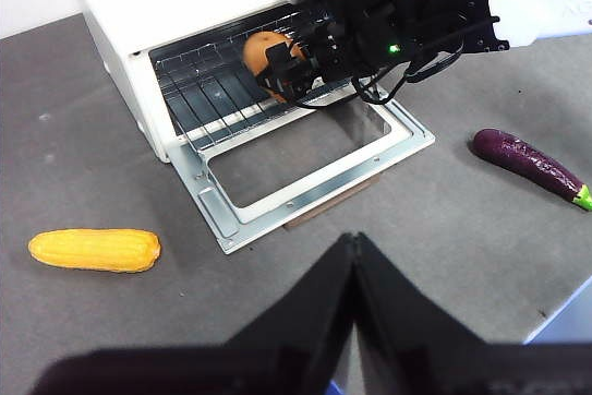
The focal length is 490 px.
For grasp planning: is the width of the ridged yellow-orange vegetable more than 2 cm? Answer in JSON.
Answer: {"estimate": true}
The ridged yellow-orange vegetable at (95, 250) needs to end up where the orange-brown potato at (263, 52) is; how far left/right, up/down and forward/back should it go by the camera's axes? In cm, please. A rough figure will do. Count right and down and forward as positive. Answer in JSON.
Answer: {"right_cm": 16, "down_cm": -22, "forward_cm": 7}
